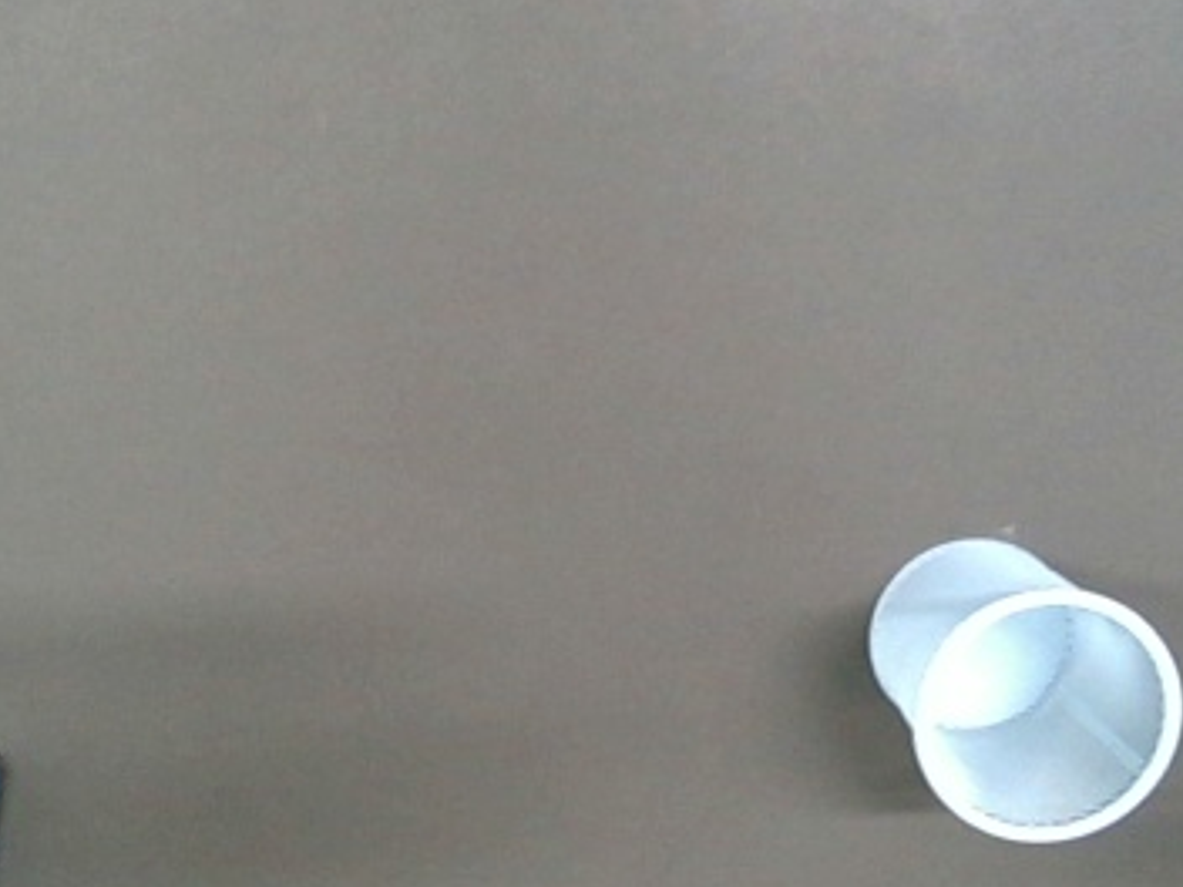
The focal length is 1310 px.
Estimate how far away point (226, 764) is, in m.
0.544
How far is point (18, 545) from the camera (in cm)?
52.3
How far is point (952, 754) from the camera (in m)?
0.496
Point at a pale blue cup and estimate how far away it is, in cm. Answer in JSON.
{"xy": [1036, 687], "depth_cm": 52.4}
